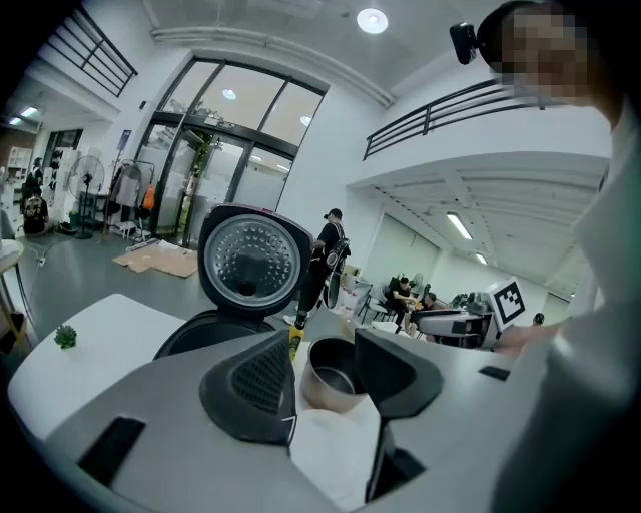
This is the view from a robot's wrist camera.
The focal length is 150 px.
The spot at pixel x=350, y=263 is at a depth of 3.46 m.
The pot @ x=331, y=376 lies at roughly 0.47 m from the camera.
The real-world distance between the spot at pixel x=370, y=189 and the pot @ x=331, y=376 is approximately 3.51 m.
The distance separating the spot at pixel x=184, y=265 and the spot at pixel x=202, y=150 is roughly 2.23 m.
